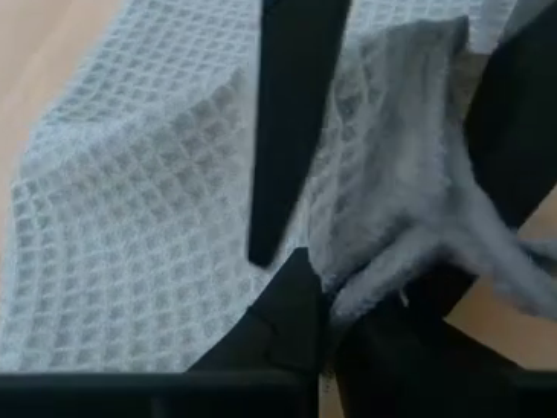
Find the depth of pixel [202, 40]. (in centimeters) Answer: 20.9 centimeters
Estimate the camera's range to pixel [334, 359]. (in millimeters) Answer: 94 millimeters
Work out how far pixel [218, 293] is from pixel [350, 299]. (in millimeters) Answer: 71 millimeters
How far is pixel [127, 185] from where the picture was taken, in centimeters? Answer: 16.6 centimeters
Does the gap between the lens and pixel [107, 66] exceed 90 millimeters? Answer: yes
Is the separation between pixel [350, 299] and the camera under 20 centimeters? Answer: yes
